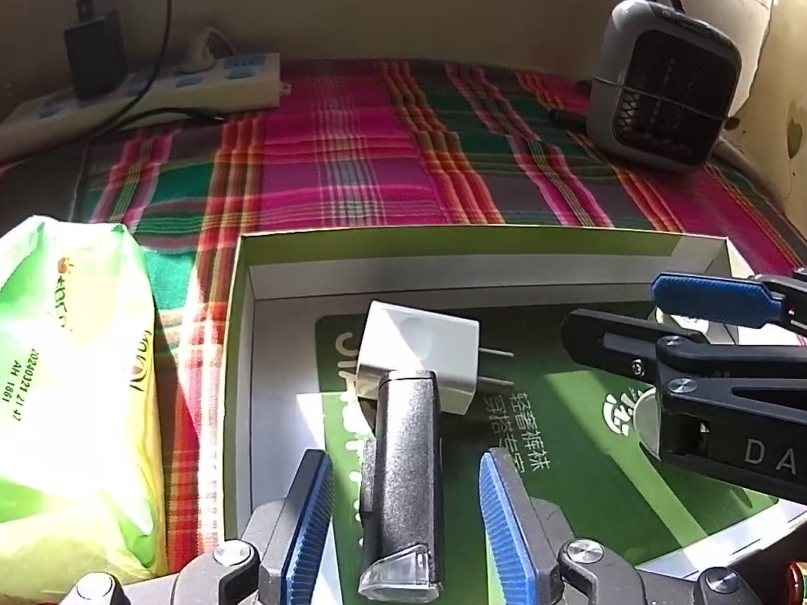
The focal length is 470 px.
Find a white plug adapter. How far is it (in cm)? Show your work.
Pixel: (414, 360)
Opposite edges: (359, 348), (477, 368)
Span in the image = sqrt((477 - 359)^2 + (368 - 348)^2) = 120 px
True span ≈ 4.0 cm
Distance from the camera = focal length * true span / span in the image = 470 * 4.0 / 120 = 15.7 cm
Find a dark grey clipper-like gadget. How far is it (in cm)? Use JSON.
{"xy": [401, 477], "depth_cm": 12.2}
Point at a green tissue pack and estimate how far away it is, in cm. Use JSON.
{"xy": [45, 387], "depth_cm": 11.1}
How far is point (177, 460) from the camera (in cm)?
14.5
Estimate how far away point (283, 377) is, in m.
0.169
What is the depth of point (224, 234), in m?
0.218
